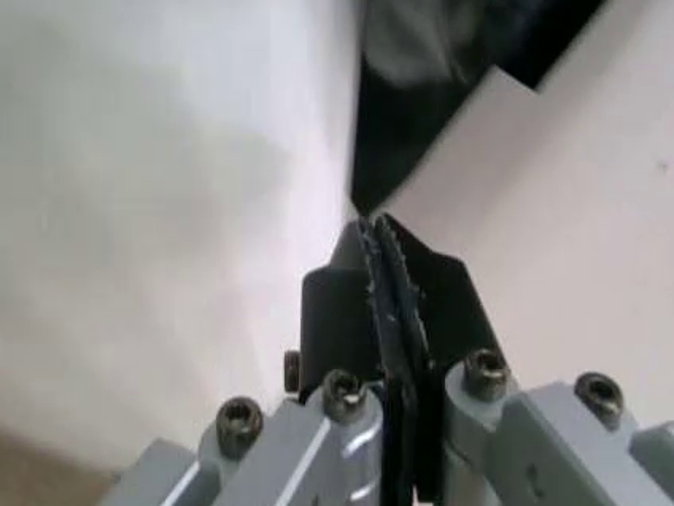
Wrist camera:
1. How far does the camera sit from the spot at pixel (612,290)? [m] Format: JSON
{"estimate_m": 0.327}
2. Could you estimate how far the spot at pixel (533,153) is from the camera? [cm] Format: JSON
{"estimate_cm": 34.5}
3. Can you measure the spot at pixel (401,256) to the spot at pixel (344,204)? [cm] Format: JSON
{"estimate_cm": 25.8}
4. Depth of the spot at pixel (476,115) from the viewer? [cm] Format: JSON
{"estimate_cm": 35.7}
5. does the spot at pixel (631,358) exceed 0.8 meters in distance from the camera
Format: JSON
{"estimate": false}
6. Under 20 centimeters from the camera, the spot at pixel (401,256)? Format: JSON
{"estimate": true}
